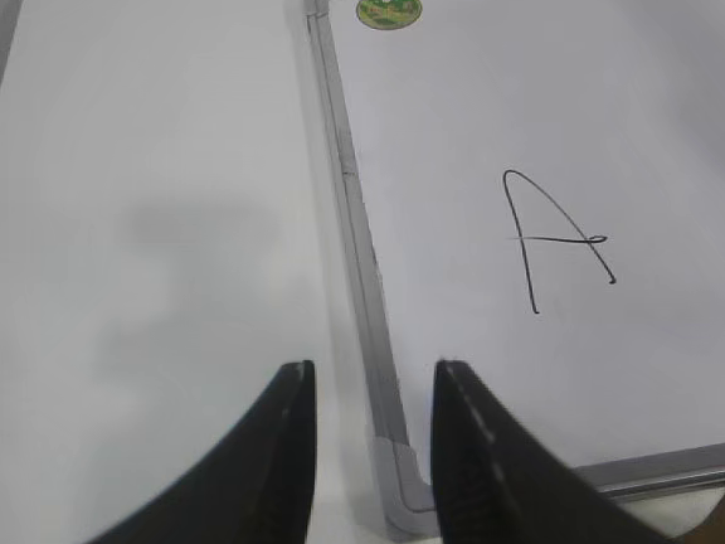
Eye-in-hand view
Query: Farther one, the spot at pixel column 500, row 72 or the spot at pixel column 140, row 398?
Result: the spot at pixel column 500, row 72
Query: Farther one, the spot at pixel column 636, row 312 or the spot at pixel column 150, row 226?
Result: the spot at pixel column 150, row 226
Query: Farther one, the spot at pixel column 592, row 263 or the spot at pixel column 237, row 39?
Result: the spot at pixel column 237, row 39
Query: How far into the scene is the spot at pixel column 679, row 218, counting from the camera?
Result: approx. 382 mm
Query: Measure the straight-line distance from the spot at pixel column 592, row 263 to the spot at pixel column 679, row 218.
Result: approx. 66 mm
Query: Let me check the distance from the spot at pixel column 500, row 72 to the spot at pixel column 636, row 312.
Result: approx. 209 mm
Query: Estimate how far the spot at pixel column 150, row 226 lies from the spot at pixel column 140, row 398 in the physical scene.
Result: approx. 118 mm
